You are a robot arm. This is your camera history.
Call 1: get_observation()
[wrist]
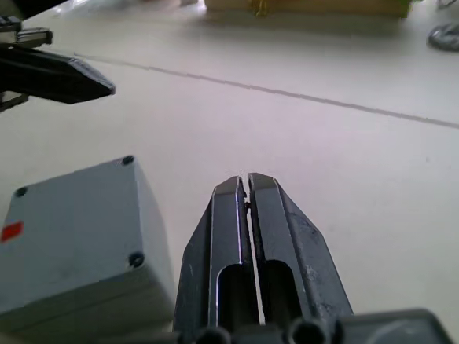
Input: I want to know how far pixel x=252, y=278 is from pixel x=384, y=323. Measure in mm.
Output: 26
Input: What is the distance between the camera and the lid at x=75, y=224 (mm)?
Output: 149
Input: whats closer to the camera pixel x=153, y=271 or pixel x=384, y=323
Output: pixel x=384, y=323
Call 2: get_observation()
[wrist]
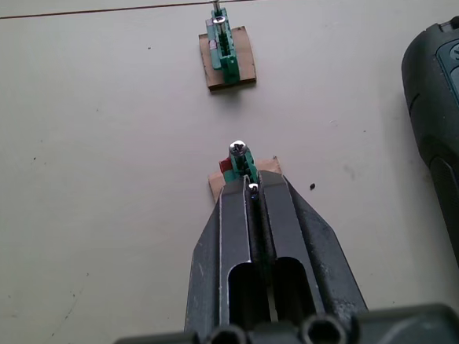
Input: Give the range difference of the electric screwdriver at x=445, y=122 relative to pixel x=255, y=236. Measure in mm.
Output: 31
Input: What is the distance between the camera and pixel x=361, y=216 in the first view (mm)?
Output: 194
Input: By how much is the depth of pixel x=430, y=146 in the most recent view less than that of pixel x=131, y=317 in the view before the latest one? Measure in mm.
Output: 47
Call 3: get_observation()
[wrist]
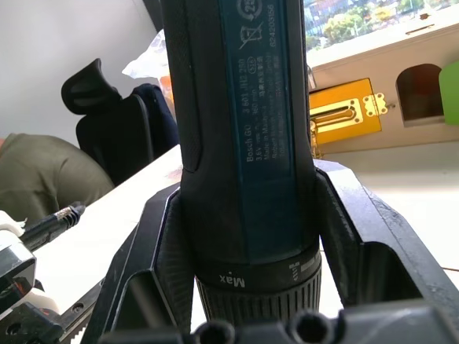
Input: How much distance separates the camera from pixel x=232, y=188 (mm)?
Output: 71
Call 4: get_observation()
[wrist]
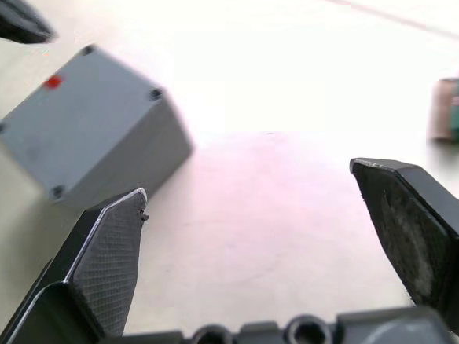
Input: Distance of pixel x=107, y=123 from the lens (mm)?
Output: 144
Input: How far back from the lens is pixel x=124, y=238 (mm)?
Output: 85
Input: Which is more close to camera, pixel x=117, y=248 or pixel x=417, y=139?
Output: pixel x=117, y=248
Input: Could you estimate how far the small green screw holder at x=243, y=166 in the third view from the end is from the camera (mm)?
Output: 104
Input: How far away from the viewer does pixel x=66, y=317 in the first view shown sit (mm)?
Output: 138
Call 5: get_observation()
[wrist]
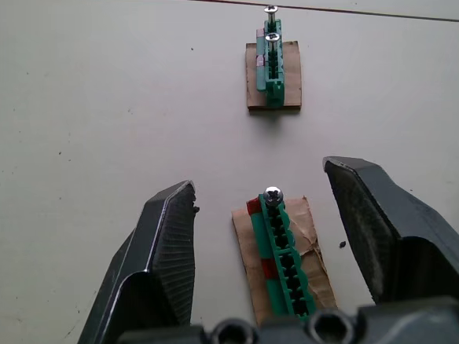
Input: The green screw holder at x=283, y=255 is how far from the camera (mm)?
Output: 114
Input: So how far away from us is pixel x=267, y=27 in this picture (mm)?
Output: 162
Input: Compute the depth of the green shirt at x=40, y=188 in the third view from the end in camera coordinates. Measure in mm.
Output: 800
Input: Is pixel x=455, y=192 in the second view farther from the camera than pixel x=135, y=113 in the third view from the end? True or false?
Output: False.
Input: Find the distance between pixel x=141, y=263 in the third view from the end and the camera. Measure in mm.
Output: 62
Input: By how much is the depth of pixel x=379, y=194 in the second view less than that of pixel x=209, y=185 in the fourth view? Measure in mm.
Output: 65
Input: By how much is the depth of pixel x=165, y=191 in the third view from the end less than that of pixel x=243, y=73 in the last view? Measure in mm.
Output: 91
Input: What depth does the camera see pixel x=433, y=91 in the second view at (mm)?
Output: 111
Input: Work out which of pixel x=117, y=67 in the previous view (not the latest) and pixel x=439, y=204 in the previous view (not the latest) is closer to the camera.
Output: pixel x=439, y=204 in the previous view (not the latest)
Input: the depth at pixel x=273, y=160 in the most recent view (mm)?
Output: 151
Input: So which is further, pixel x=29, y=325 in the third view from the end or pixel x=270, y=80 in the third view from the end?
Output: pixel x=29, y=325 in the third view from the end
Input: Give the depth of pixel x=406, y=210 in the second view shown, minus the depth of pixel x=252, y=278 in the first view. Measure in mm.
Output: 46
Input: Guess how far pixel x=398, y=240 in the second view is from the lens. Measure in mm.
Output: 107
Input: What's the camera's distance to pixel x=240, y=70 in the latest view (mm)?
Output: 177
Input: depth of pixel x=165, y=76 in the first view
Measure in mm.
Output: 357
